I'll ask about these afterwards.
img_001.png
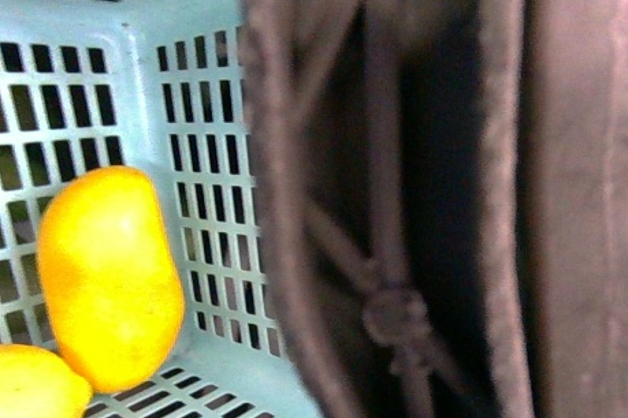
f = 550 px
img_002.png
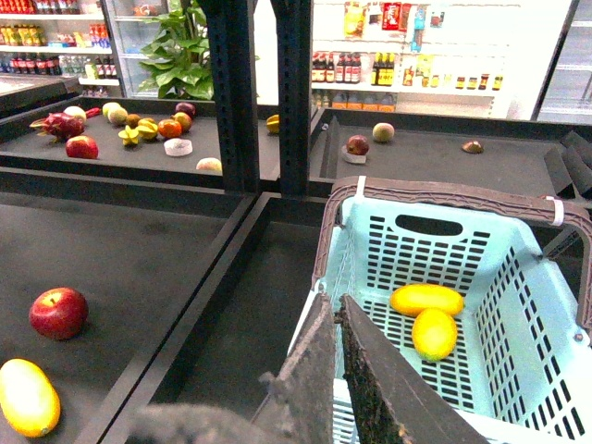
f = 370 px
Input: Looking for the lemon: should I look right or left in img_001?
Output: left
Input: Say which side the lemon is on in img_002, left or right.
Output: right
